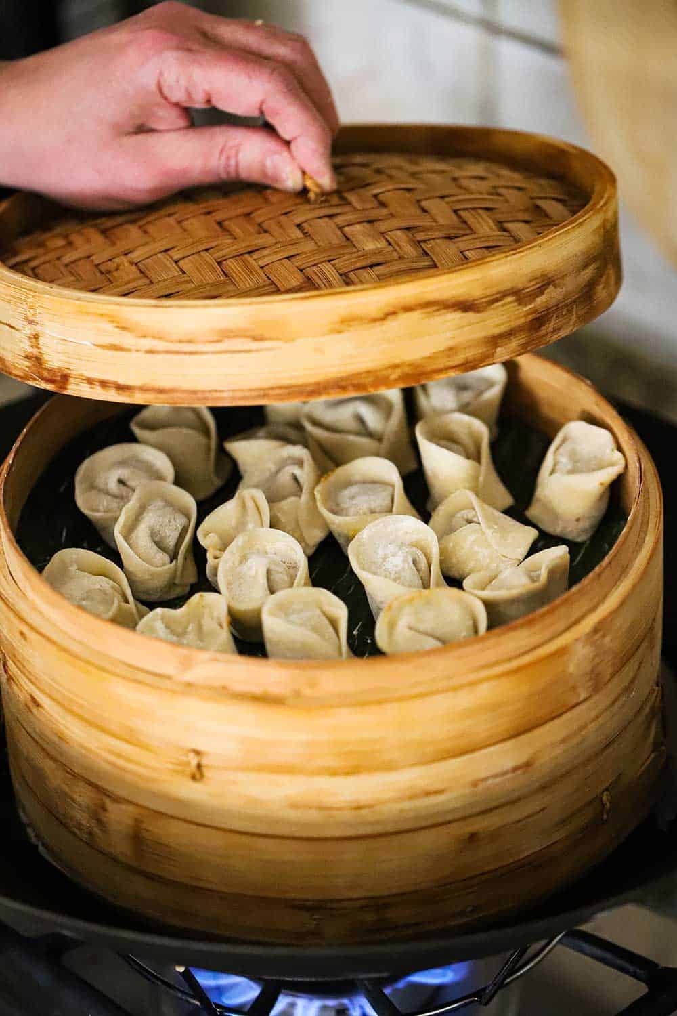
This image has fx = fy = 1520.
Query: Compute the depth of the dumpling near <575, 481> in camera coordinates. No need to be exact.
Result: That's 20 in.
